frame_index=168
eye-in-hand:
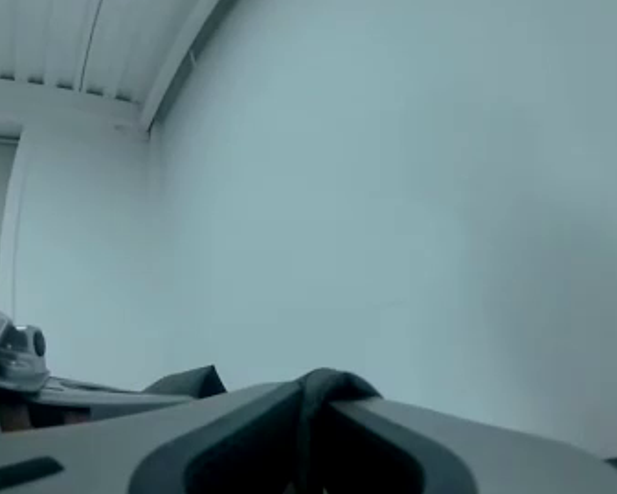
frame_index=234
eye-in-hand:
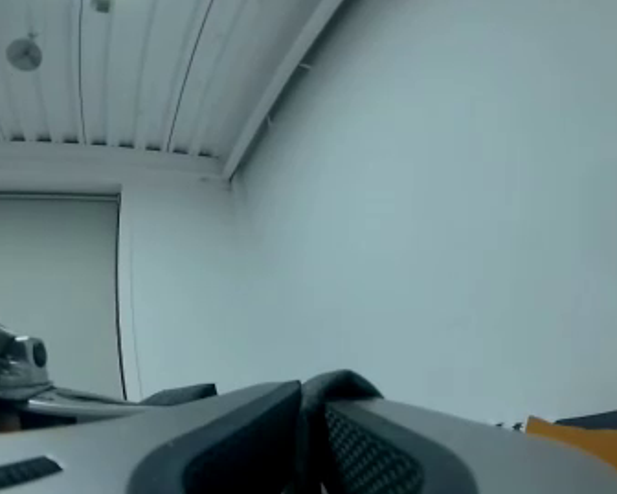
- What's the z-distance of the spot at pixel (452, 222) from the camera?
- 95.7cm
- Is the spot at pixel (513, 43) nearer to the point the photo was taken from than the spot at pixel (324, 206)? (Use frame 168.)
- Yes
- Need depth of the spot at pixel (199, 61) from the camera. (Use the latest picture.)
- 162.3cm
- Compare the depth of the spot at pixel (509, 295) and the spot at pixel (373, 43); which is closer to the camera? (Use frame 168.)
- The spot at pixel (509, 295)
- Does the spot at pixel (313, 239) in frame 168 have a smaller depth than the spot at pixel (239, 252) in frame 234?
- Yes
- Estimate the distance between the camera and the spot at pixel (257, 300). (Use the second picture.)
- 224.6cm
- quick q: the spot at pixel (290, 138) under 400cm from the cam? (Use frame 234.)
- Yes
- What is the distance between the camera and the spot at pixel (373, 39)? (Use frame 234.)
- 124.7cm
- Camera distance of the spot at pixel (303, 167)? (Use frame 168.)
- 85.0cm
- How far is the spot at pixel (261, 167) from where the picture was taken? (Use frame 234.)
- 223.9cm
